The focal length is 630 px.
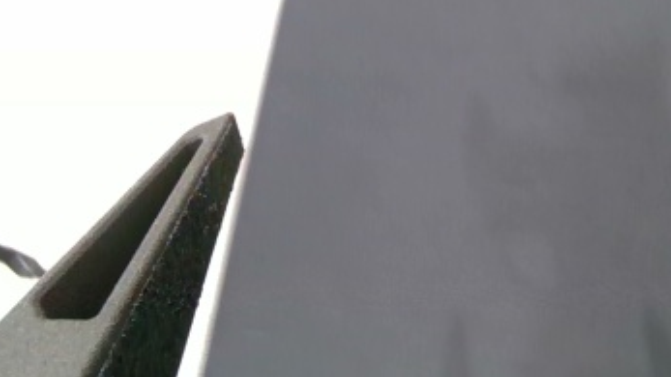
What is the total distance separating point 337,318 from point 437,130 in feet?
0.395

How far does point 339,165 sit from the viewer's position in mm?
379

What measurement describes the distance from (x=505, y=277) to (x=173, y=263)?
25.9 cm

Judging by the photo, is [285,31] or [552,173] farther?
[285,31]

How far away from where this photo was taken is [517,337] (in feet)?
1.036

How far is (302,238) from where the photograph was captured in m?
0.377

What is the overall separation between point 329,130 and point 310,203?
1.83 inches

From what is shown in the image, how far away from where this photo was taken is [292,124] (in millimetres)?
399

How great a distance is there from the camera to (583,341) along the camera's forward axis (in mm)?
303

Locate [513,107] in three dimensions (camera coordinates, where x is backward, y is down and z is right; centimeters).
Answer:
(-34.4, -4.6, 10.1)

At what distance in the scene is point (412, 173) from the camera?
359mm

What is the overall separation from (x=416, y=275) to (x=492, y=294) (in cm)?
4.3

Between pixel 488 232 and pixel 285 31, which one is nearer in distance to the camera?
pixel 488 232

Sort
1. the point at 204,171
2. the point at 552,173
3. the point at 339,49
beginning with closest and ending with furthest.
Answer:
the point at 204,171, the point at 552,173, the point at 339,49

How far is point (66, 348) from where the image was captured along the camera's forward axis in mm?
78

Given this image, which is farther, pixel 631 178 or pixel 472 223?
pixel 472 223

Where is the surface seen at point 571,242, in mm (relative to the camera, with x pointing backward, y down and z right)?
(-315, 28, 123)

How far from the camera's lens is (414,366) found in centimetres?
33.3

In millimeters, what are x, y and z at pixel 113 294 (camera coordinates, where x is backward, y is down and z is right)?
(-85, 13, -28)

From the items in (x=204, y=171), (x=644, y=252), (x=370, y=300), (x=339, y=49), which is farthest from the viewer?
(x=339, y=49)

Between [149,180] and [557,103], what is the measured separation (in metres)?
0.280

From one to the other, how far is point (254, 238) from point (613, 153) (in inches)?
8.42

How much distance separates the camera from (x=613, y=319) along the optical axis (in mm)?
299
